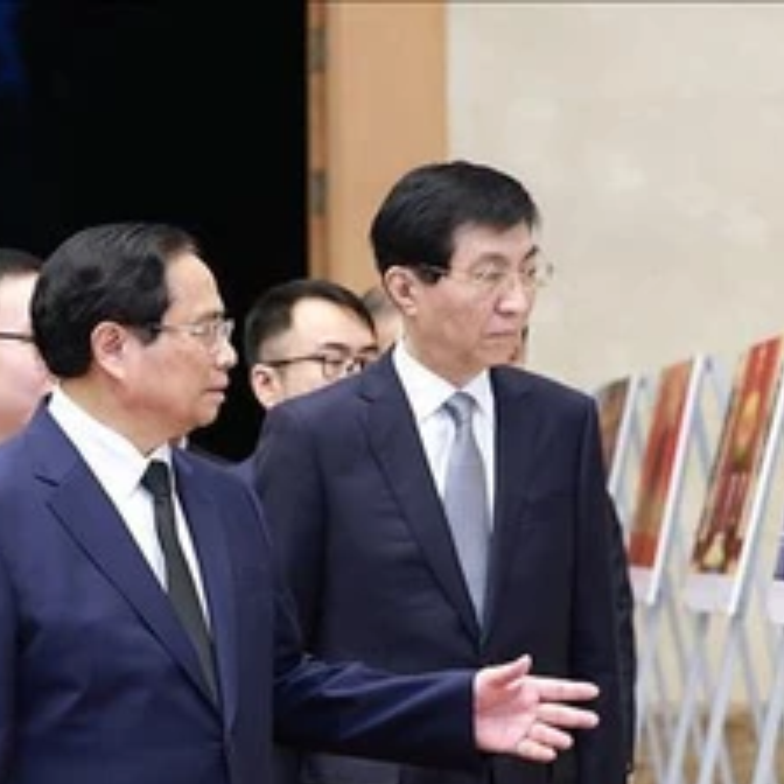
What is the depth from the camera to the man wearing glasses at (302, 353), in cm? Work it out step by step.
Edge pixels: (245, 365), (370, 313)
Physical size parallel to the image plane ≈ 27.6 cm
Size in the image = √((370 − 245)² + (365 − 313)²) = 135 px
Focal length ≈ 5730 px
Depth = focal length × physical size / size in the image = 5730 × 27.6 / 135 = 1171.5 cm
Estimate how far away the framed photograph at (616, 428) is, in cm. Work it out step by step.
Edge pixels: (638, 377), (614, 494)
Physical size parallel to the image plane ≈ 37.4 cm
Size in the image = √((638 − 614)² + (494 − 377)²) = 119 px
Depth = focal length × physical size / size in the image = 5730 × 37.4 / 119 = 1800.9 cm
